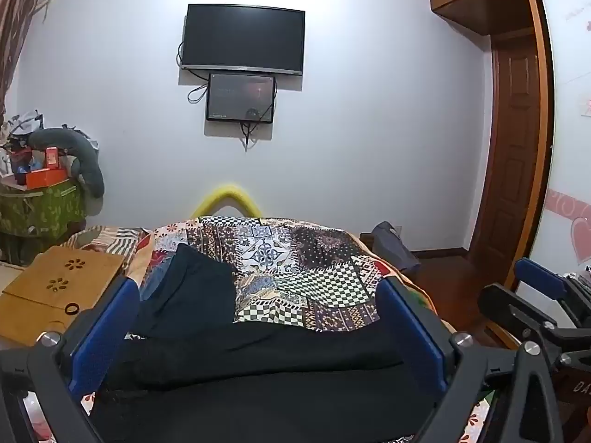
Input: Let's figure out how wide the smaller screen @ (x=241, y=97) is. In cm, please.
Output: 39.9 cm wide.
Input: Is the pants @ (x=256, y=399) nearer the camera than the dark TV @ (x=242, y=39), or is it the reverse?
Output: I'd say the pants.
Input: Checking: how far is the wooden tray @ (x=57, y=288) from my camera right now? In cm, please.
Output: It's about 66.2 cm away.
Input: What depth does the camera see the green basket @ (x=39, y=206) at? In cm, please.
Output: The camera is 124.5 cm from the green basket @ (x=39, y=206).
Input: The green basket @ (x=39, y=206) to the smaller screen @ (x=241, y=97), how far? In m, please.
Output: Straight line: 1.328 m.
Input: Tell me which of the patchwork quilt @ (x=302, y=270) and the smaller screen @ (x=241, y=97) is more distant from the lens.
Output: The smaller screen is more distant.
